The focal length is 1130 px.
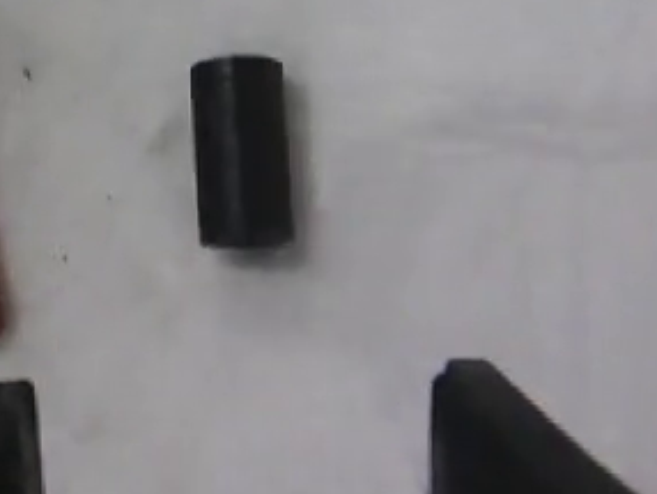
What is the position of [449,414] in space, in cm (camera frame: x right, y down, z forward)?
(1.1, 1.6, 11.1)

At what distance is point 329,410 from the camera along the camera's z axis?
0.673 feet

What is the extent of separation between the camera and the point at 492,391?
0.107 meters

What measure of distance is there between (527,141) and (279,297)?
5.3 centimetres

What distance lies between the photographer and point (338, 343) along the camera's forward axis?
20.6 cm

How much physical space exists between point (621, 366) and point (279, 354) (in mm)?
59

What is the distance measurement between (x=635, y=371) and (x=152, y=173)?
0.092 m

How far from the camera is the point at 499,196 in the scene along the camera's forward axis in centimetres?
20.6

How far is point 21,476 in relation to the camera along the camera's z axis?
10.1 cm

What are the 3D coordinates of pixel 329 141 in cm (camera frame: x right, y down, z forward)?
(0.0, -1.9, 20.8)

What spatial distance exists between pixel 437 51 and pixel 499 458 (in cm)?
12.2

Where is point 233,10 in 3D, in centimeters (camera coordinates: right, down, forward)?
(-1.8, -4.5, 21.0)

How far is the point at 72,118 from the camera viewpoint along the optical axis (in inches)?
8.27

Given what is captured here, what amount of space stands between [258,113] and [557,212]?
2.20 inches

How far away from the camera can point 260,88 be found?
0.644 feet

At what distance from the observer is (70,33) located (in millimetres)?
211

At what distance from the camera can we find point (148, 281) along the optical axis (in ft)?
0.682
